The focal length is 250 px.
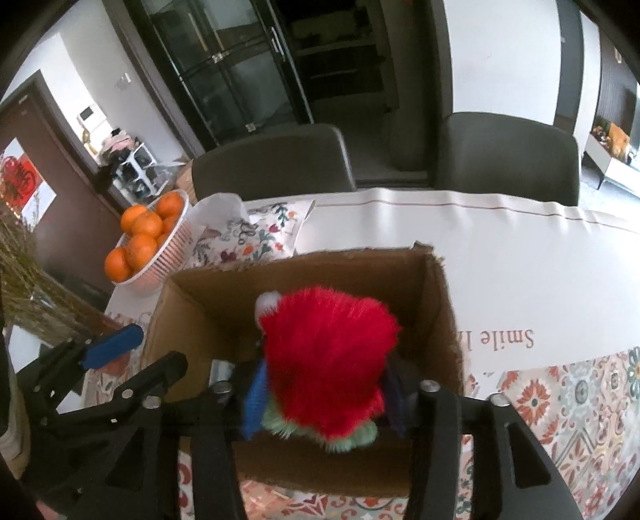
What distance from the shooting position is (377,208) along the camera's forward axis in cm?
38.6

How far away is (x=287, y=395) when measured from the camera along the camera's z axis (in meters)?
0.092

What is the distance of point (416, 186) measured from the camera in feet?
4.457

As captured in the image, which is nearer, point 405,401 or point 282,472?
point 405,401

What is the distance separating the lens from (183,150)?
128.7cm

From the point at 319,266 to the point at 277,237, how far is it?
0.181 meters

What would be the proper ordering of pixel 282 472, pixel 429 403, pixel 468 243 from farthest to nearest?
pixel 468 243, pixel 282 472, pixel 429 403

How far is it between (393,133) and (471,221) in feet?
4.028

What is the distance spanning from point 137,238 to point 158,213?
0.408ft

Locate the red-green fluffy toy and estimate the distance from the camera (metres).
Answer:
[326, 359], 0.091 metres

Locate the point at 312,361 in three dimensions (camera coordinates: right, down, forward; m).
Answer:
(-0.005, 0.033, 0.091)

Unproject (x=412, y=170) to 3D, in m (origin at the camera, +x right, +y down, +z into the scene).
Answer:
(0.581, -0.694, 1.448)

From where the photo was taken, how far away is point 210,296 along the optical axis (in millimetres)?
232

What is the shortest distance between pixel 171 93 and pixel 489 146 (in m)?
1.646

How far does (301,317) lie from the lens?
0.103 metres

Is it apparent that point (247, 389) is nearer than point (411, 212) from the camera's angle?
Yes

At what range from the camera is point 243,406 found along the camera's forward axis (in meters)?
0.070

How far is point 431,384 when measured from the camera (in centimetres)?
7.6
